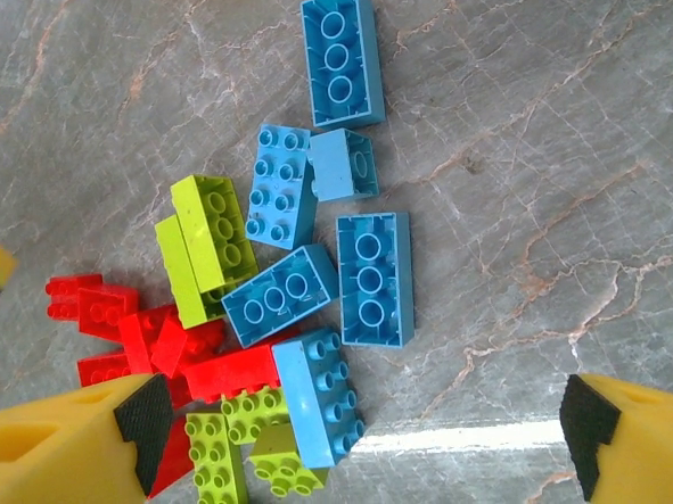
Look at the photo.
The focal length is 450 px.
Is pulling the blue brick @ (339, 31) to the left in the photo a way to move it away from the lime green brick @ (203, 199)? -> no
Suppose a haze effect is added that grows stronger toward the top of the picture; which of the blue brick @ (339, 31) or the lime green brick @ (203, 199) looks hazier? -> the blue brick
Would turning the camera left swing it toward or away from the lime green brick @ (203, 199)? -> toward
